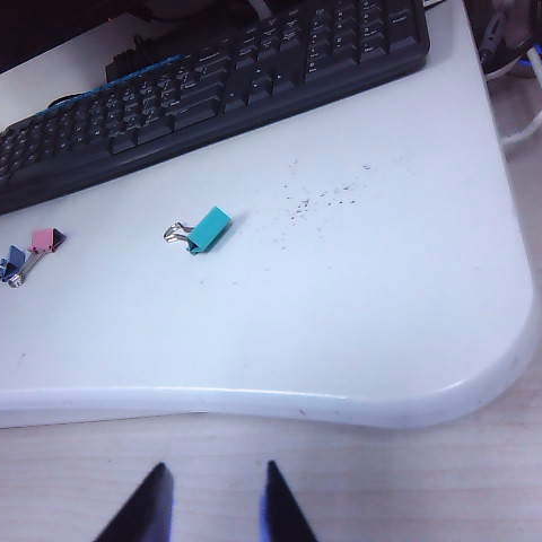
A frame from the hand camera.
Which side of the fingers is the blue clip at (x=9, y=265) on, and how far over?
=> Around 17.9 centimetres to the left.
How far would the fingers have to move in a straight line to touch the teal clip at (x=200, y=237)?
=> approx 19.3 centimetres
Please report the distance between the lens and the blue clip at (x=9, y=265).
=> About 36.3 centimetres from the camera.
